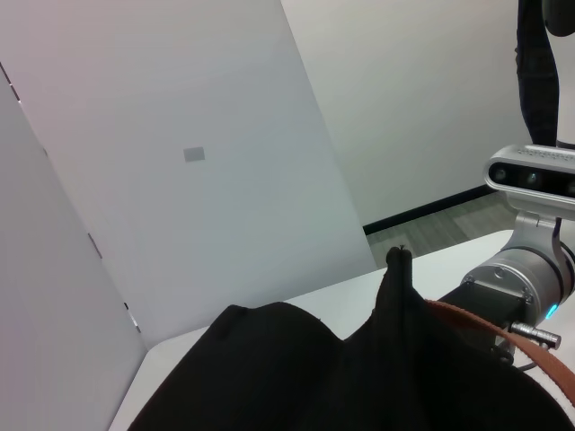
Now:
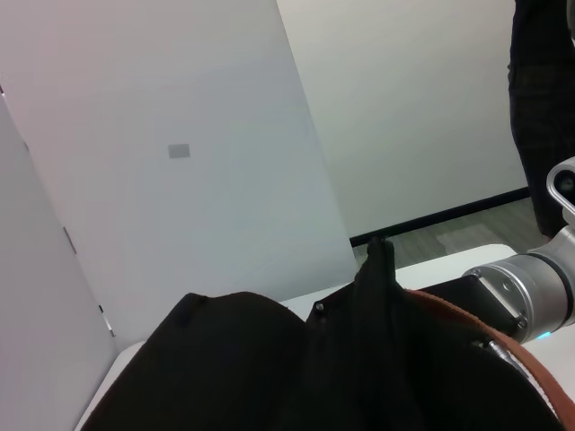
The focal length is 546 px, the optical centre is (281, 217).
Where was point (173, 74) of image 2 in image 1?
[185, 81]
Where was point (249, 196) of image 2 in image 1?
[263, 194]
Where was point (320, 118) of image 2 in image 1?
[331, 107]
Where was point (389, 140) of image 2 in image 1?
[401, 126]
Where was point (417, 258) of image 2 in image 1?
[435, 242]
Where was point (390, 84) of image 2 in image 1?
[399, 70]
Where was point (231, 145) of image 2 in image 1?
[244, 146]
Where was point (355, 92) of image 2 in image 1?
[364, 79]
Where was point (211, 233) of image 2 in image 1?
[229, 231]
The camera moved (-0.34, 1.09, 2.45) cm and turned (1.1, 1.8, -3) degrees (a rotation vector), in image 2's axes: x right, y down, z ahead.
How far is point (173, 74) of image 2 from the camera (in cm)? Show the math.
Same point in image 1: (185, 81)
Lens distortion: small
Corrected for the turn = (185, 81) rotated by (-1.1, -1.8, 3) degrees = (175, 86)
Disparity in y = 86 - 74 = 12 px
Pixels from centre = 86 - 217 = -131 px
Depth = (focal length * move down - pixels from centre * move ahead) / disparity = (546 * 1.09 - (-131) * 2.45) / 12 = (595.14 - (-320.95)) / 12 = 916.09 / 12 = 76.3 cm
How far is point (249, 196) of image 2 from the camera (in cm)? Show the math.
Same point in image 1: (263, 194)
Lens distortion: small
Corrected for the turn = (263, 194) rotated by (-1.1, -1.8, 3) degrees = (247, 203)
Disparity in y = 203 - 196 = 7 px, too small to triangulate
Depth: about 82.4 cm
